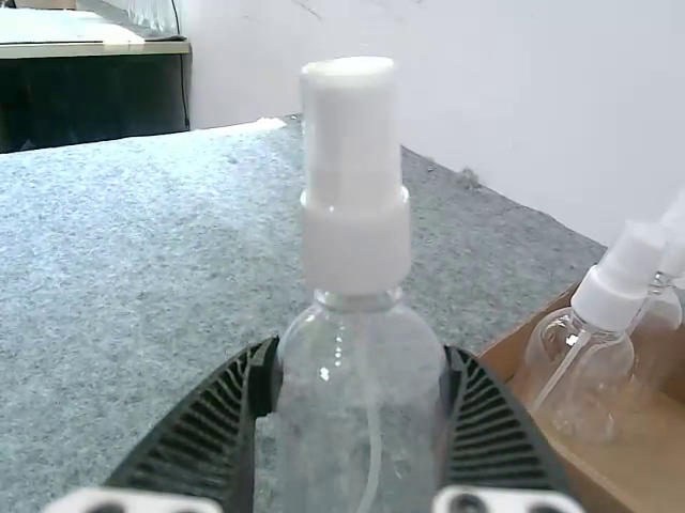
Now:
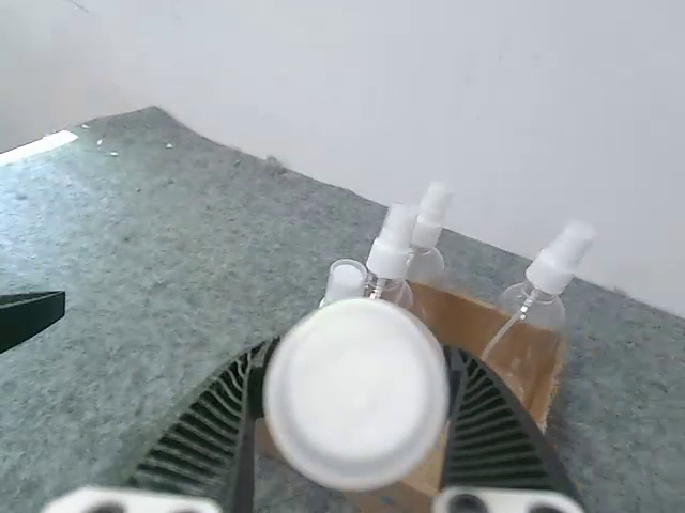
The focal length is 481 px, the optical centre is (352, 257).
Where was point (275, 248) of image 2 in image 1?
[465, 252]
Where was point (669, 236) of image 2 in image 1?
out of view
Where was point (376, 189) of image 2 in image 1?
[584, 219]
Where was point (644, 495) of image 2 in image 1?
out of view
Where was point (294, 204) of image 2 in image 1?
[488, 217]
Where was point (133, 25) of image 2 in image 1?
[360, 31]
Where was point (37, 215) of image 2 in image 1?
[244, 177]
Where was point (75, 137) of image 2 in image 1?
[284, 124]
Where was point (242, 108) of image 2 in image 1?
[448, 118]
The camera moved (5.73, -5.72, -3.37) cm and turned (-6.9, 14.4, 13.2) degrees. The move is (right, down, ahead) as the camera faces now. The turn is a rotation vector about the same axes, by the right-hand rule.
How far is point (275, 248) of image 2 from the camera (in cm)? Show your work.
In image 1: (465, 252)
Lens distortion: small
With the camera's turn undone = (465, 252) rotated by (6.9, -14.4, -13.2) degrees = (333, 183)
Parallax in y = 183 - 248 = -65 px
Pixels from centre = 183 - 257 = -74 px
Depth = (focal length · move down - pixels from centre · move ahead) / parallax = (481 · (-5.72) - (-74) · (-3.37)) / (-65) = (-2751.32 - 249.38) / (-65) = -3000.7 / (-65) = 46.2 cm
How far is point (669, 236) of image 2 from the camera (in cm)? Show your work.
In image 1: out of view, so can't triangulate
Depth ≈ 40.3 cm
